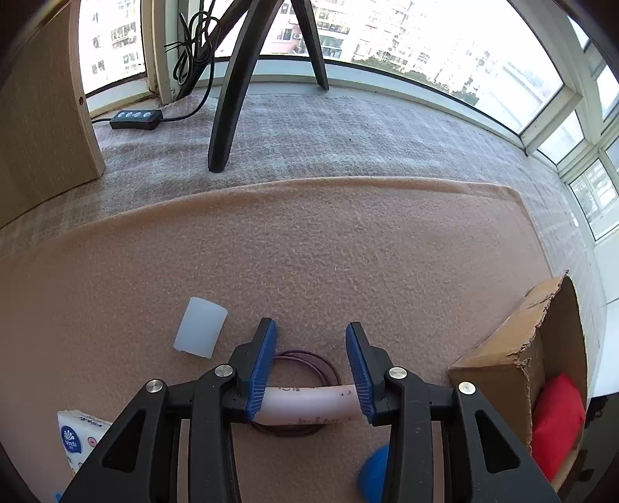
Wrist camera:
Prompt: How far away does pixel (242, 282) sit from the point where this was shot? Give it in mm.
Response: 132

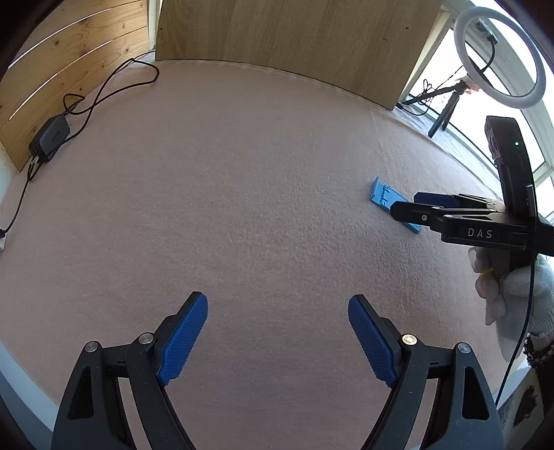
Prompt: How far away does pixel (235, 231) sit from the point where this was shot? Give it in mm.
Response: 169

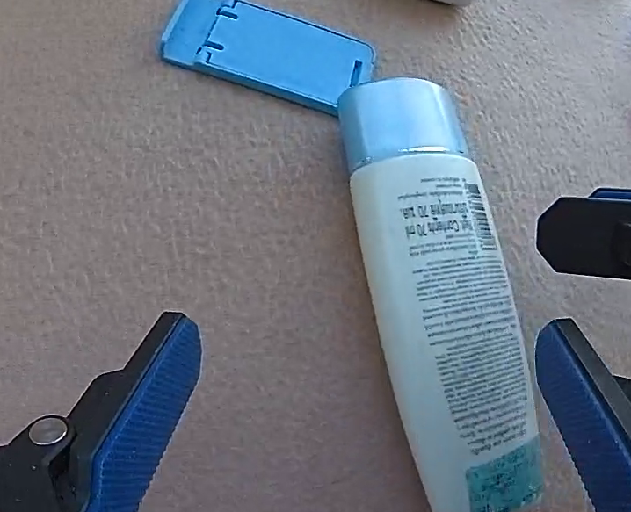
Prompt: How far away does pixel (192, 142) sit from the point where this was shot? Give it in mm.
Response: 173

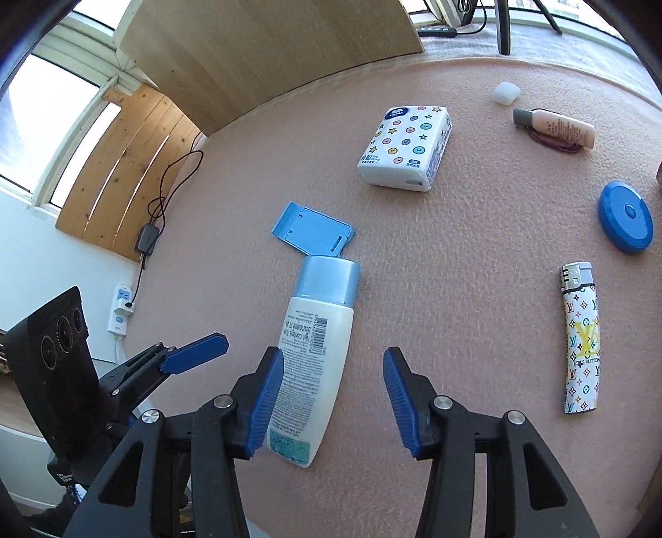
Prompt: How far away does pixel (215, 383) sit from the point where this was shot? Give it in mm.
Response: 230

